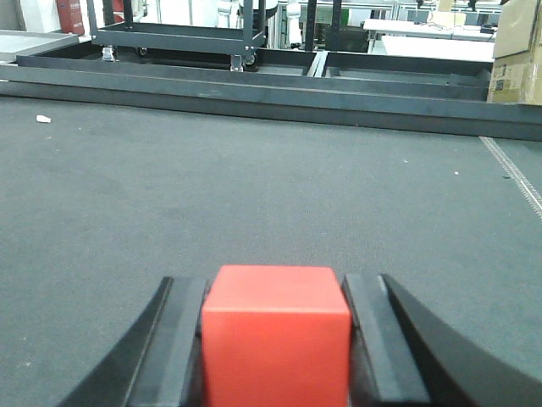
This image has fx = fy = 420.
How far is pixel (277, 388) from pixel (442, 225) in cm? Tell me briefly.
As the crow flies, pixel (277, 388) to pixel (442, 225) is 59.8 cm.

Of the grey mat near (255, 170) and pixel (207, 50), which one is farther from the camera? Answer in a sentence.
Checking pixel (207, 50) against the grey mat near (255, 170), the farther from the camera turns out to be pixel (207, 50).

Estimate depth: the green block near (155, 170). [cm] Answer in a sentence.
I'd need a view that shows the green block, and this one doesn't.

